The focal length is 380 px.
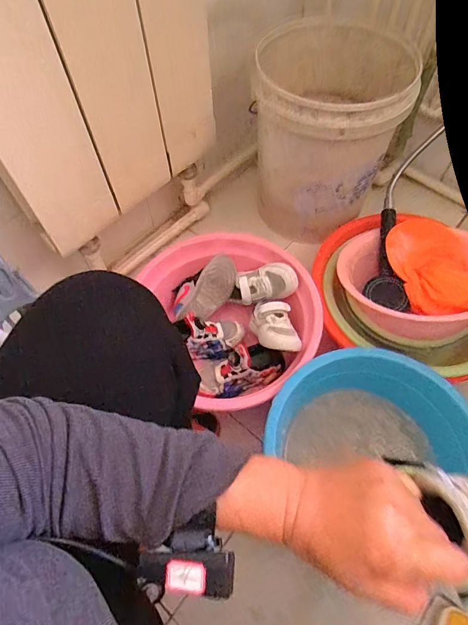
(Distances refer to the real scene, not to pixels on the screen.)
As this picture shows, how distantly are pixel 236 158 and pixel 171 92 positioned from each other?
0.359m

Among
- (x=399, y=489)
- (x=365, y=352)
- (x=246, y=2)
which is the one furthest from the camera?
(x=246, y=2)

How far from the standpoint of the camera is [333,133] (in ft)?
2.135

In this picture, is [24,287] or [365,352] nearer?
[24,287]

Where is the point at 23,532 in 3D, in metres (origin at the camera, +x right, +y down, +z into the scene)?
(-0.133, 0.139, 0.241)

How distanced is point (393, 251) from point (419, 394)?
0.890 ft

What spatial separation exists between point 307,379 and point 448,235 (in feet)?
1.440

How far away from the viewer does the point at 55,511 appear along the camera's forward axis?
0.864 ft

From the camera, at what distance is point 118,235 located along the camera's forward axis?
2.635ft

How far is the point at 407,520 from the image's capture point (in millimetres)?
249

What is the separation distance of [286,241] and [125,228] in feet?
1.270

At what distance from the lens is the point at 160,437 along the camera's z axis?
0.291 metres

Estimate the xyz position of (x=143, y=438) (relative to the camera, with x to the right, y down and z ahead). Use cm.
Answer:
(-6.8, 9.5, 28.7)

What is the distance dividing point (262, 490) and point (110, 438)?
4.66 inches

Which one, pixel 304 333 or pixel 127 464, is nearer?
pixel 127 464

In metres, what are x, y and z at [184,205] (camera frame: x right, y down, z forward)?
(-0.128, -0.277, 0.990)

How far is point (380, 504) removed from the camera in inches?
10.06

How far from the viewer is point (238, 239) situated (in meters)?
0.799

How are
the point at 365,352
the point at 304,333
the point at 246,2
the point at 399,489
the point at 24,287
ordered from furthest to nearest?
the point at 246,2, the point at 304,333, the point at 365,352, the point at 24,287, the point at 399,489

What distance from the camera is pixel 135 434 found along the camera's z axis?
0.943ft

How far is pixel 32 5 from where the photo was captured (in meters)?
0.487

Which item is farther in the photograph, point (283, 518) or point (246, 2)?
point (246, 2)

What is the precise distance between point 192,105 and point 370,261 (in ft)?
1.525
